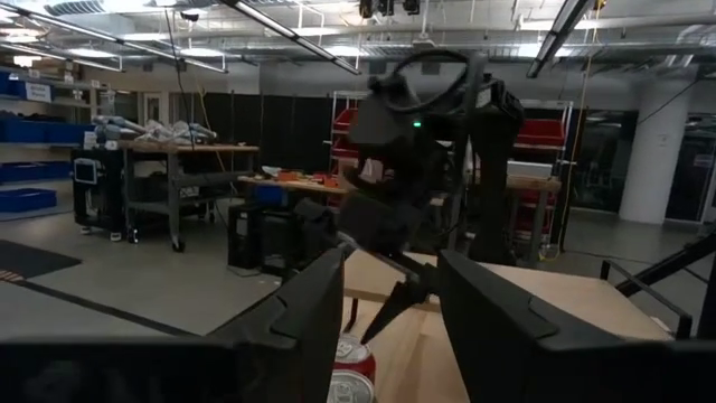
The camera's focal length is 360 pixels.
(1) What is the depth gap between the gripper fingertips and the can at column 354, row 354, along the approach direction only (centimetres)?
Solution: Around 18.5 cm.
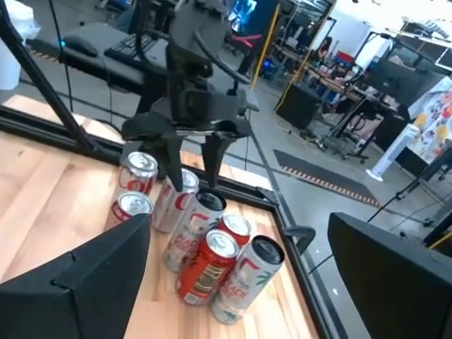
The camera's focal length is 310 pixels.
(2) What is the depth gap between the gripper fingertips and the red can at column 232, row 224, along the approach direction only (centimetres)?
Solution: Around 35.7 cm.
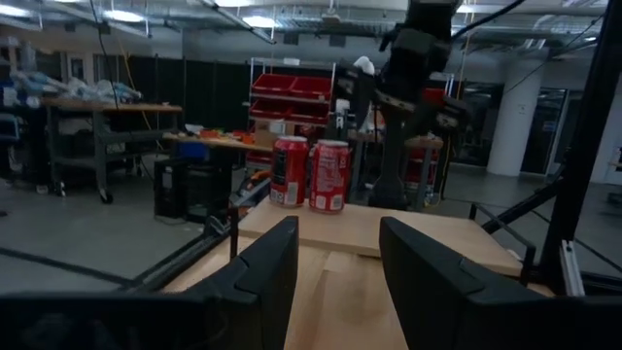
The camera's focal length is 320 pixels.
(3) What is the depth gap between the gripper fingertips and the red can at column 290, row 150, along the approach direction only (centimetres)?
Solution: Around 43.3 cm.
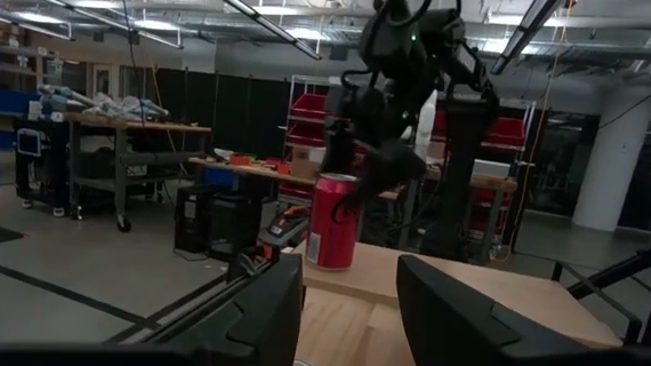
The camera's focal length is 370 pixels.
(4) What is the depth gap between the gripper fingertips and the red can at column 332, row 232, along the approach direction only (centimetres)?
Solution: Around 34.8 cm.
